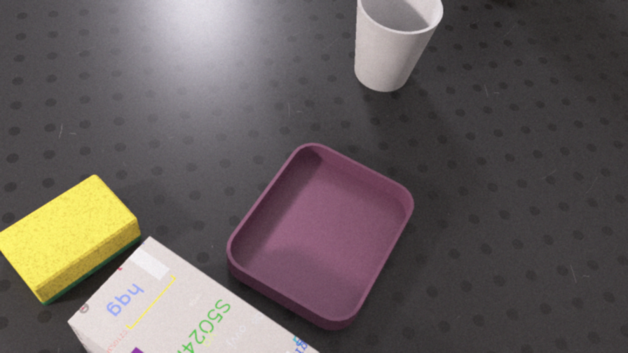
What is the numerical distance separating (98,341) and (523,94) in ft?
1.63

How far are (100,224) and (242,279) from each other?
0.12 m

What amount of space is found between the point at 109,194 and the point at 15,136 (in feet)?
0.44

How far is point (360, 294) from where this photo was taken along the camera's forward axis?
50.7cm

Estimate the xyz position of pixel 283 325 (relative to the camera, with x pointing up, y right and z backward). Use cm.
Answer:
(-12.1, -2.5, -48.9)

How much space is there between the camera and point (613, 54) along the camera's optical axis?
2.345 feet

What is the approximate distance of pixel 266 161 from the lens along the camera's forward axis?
576mm

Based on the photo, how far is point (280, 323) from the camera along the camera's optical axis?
19.26 inches

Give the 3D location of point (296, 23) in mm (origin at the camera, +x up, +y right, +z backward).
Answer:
(174, -20, -687)

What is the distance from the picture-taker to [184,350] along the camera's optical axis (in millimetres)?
398

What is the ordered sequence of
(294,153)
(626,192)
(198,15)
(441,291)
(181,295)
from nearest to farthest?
(181,295) → (441,291) → (294,153) → (626,192) → (198,15)

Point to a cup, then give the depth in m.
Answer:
(391, 47), 0.578 m

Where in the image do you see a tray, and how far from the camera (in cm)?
[319, 235], 53.4 cm

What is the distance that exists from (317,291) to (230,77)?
0.25 m

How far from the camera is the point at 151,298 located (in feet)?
1.36

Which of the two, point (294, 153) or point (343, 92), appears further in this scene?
point (343, 92)

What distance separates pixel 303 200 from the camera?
0.55 m

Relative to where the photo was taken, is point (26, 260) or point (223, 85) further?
point (223, 85)

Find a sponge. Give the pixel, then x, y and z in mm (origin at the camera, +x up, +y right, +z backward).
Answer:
(69,239), at (-49, -192, -474)

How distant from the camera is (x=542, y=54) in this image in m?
0.70
